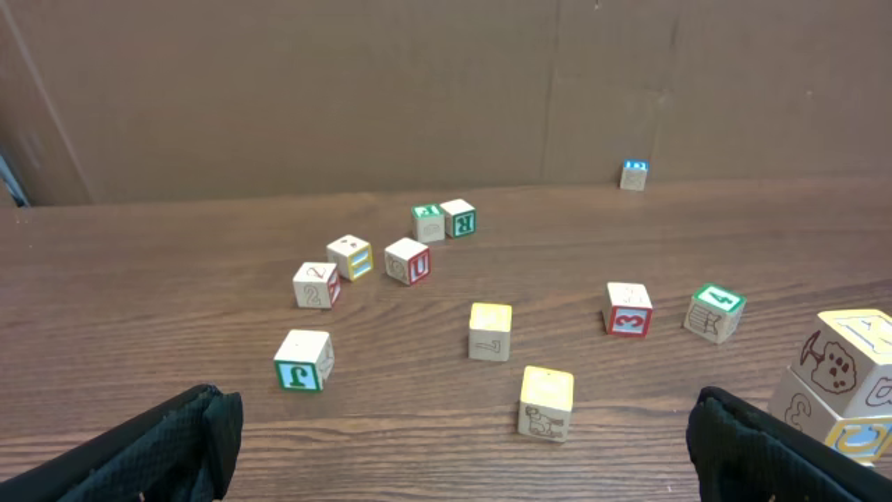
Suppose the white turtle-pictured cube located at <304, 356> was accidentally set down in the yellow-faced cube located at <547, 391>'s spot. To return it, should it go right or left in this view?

left

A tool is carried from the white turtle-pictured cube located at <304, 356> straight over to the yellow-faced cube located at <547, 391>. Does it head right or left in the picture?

right

